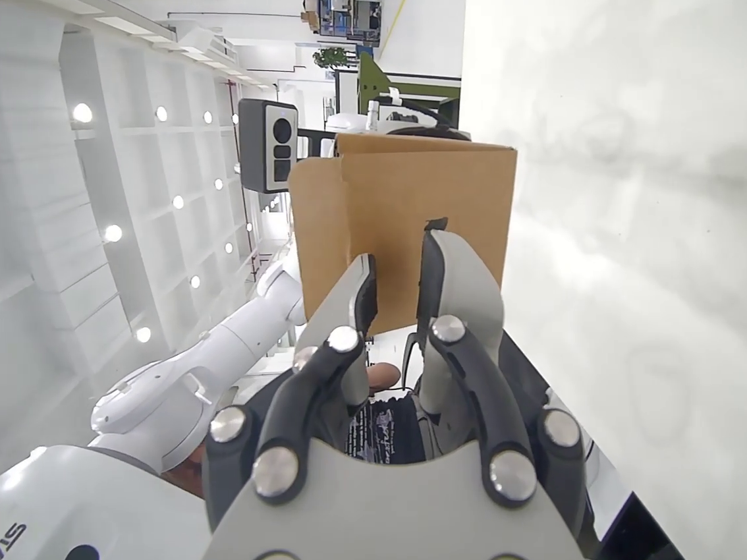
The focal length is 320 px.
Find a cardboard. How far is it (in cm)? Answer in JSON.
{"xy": [372, 199], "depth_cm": 13.0}
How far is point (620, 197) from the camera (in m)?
0.251
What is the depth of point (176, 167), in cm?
433.8
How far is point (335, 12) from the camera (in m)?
4.051
